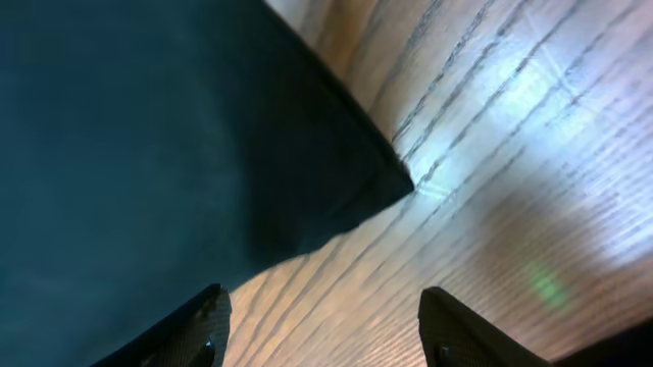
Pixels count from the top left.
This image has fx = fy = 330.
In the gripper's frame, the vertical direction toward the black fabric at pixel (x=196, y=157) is up.
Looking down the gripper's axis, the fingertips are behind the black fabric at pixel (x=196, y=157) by 3.8cm.
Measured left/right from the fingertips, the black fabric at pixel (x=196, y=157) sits 4.5cm to the left.
